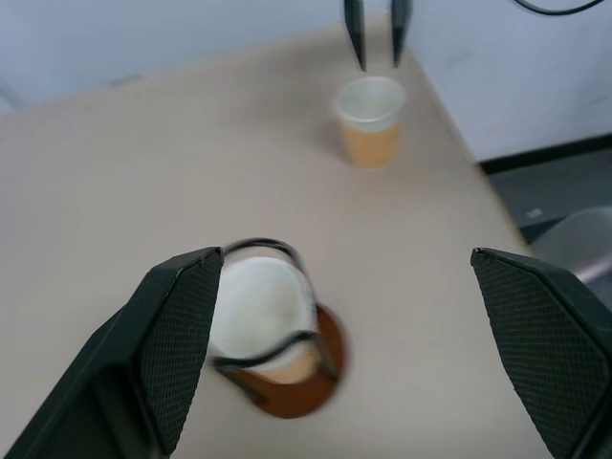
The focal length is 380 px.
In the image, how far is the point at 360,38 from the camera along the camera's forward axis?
296mm

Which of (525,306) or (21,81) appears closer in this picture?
(525,306)

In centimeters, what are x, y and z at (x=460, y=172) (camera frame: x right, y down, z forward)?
(16.8, -6.6, 41.1)

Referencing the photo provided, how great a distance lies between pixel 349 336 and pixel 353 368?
0.03 m

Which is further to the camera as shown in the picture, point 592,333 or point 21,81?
point 21,81

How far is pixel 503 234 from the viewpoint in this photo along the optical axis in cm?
36.4

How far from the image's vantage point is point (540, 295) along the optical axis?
0.07 meters

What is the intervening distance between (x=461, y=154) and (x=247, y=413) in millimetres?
346

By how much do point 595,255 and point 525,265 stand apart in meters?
0.47

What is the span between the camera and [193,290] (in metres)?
0.08

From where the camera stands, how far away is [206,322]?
9.0 centimetres

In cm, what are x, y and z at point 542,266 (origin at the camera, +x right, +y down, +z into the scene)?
(5.0, 0.7, 8.0)

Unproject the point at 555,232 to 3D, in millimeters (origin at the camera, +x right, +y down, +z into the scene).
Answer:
(321, -1, 483)

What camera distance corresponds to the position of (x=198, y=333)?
84 mm

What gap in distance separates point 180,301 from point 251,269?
18.3cm

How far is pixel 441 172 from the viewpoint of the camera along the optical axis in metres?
0.42

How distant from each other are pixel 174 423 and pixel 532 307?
0.07m

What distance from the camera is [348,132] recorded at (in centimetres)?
39.4

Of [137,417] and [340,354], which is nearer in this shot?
[137,417]

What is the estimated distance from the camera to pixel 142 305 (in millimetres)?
67

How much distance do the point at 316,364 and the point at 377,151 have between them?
23.1 centimetres

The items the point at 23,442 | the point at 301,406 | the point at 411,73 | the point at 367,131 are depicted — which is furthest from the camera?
the point at 411,73

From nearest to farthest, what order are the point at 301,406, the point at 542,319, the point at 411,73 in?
1. the point at 542,319
2. the point at 301,406
3. the point at 411,73
